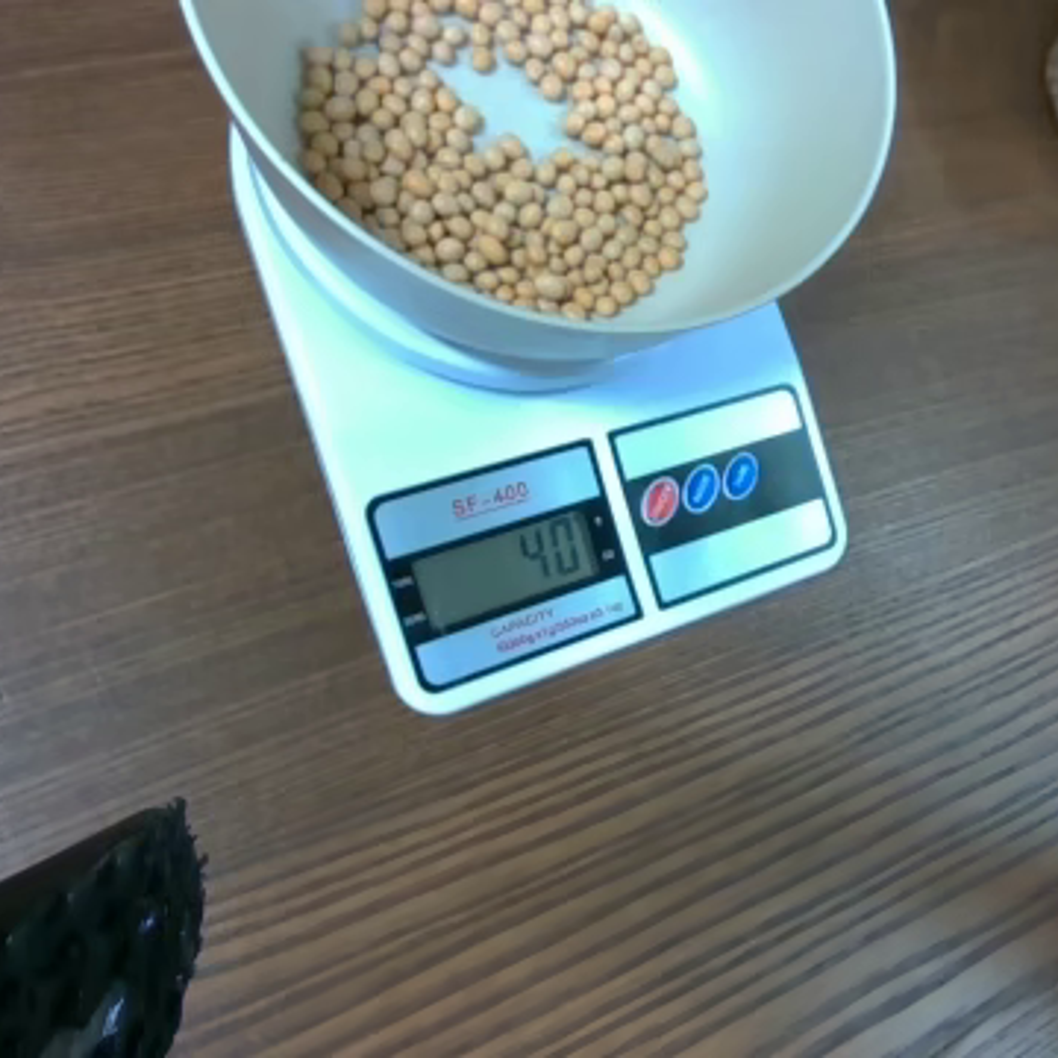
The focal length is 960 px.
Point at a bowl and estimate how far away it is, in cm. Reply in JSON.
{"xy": [783, 60], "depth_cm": 26.9}
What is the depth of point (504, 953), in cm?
26.8
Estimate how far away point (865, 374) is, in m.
0.347
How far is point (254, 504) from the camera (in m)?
0.266
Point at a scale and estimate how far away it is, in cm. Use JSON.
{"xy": [586, 501], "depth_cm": 28.0}
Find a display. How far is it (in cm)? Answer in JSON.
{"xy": [489, 574], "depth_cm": 26.9}
